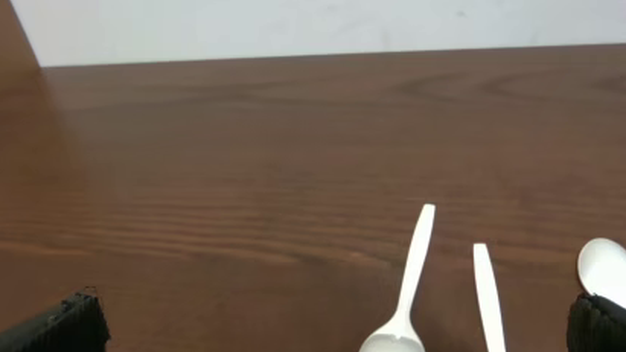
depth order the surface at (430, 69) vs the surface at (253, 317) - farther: The surface at (430, 69).
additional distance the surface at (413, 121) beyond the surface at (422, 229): 0.12 metres.
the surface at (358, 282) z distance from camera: 0.32 metres.
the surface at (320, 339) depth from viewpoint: 0.29 metres.
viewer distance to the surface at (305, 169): 0.43 metres.
